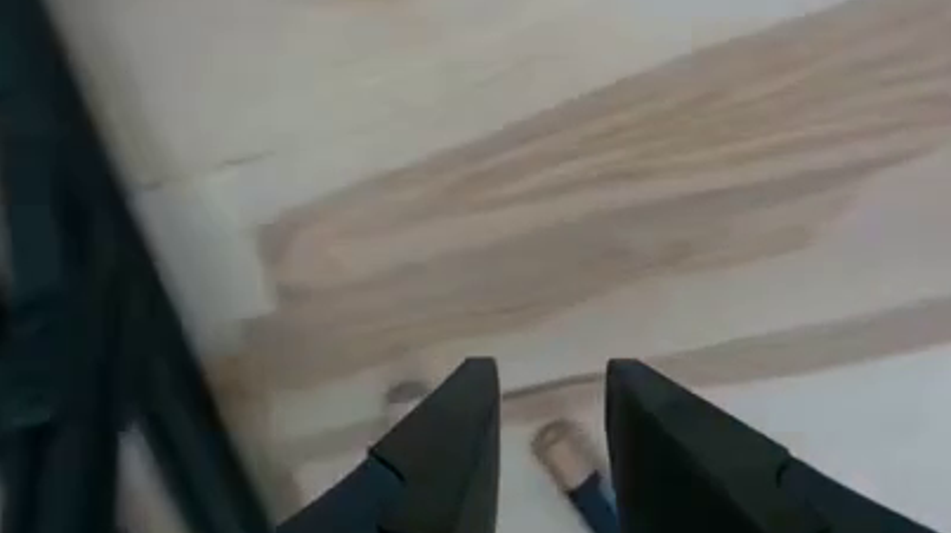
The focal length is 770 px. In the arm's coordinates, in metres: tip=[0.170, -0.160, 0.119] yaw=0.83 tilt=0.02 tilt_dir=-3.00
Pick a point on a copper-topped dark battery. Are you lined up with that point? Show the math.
Copper-topped dark battery: pixel (562, 444)
Going straight down, the gripper lands at: (512, 189)
Gap right in the picture ≈ 0.017 m
Gap up in the picture ≈ -0.082 m
Picture right, in the arm's axes = (cos(yaw), sin(yaw)) = (cos(0.83), sin(0.83)) = (0.675, 0.738)
Picture up, in the arm's axes = (-sin(yaw), cos(yaw)) = (-0.738, 0.675)
Move = gap right × picture right + gap up × picture up = 0.017 × (0.675, 0.738) + (-0.082) × (-0.738, 0.675) = (0.072, -0.043) m
Target = tip + move = (0.170, -0.160) + (0.072, -0.043) = (0.242, -0.203) m
Distance to move = √(0.072² + (-0.043)²) = 0.084 m
Lined up (within 0.02 m)? 0.084 ≥ 0.02, so no
